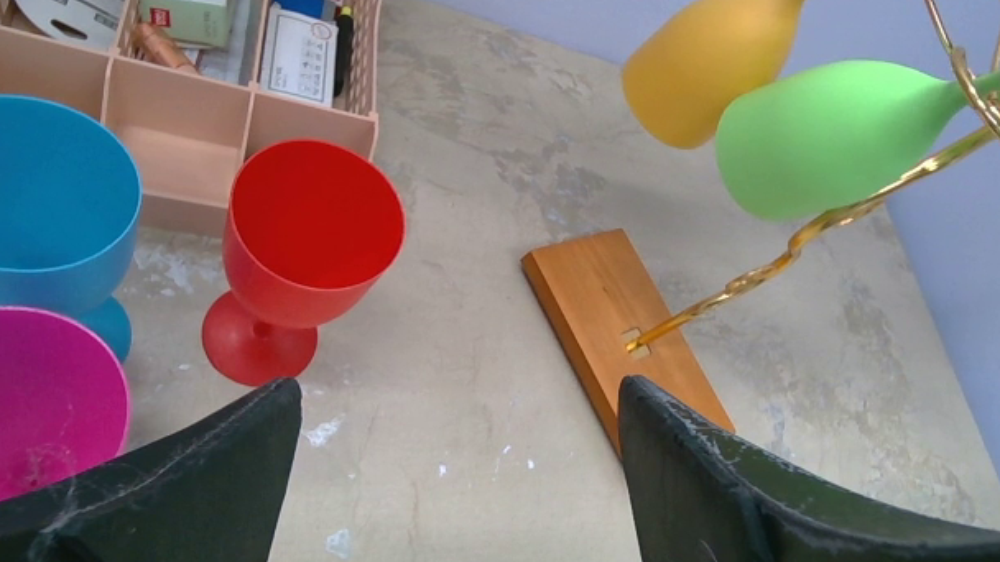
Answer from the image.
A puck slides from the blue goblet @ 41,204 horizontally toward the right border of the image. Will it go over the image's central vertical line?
Yes
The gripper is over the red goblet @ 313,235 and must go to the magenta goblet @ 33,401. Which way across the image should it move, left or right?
Left
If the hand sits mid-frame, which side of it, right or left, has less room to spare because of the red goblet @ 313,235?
Left
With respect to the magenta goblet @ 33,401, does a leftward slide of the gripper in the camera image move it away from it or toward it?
Toward it
